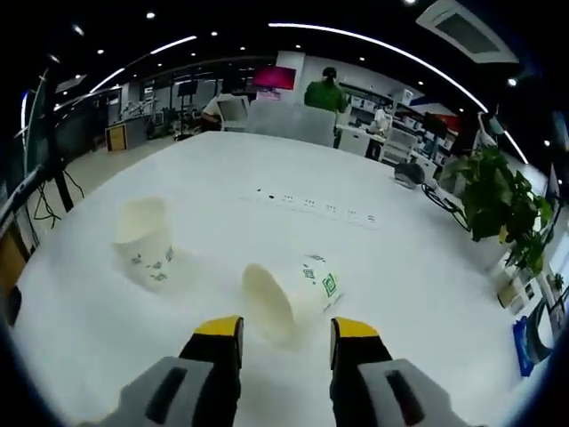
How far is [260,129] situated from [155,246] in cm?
85.9

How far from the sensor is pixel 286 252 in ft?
0.833

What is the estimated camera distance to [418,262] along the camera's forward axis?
270 millimetres

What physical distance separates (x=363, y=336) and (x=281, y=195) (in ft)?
1.088

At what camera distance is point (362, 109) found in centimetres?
322.3

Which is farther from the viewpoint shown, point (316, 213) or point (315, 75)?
point (315, 75)

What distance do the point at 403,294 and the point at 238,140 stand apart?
0.803 metres

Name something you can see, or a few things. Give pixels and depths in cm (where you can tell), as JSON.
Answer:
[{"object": "plant", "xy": [502, 205]}, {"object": "upright cup", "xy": [144, 240], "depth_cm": 12.7}]

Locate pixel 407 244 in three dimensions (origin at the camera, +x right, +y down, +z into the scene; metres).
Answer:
(0.240, 0.033, 0.311)

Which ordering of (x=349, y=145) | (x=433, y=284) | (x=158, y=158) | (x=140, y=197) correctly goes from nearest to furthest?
(x=433, y=284) → (x=140, y=197) → (x=158, y=158) → (x=349, y=145)

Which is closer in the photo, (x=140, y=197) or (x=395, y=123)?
(x=140, y=197)

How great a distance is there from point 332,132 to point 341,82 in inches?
141.02

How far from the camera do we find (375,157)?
7.369 feet

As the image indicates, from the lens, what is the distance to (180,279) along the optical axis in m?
0.189

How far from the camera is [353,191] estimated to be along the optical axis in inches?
18.07

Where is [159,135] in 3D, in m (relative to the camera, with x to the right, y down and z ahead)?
(-3.119, -2.278, 3.416)

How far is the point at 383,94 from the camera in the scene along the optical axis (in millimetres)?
2918

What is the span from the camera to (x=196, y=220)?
28.0cm
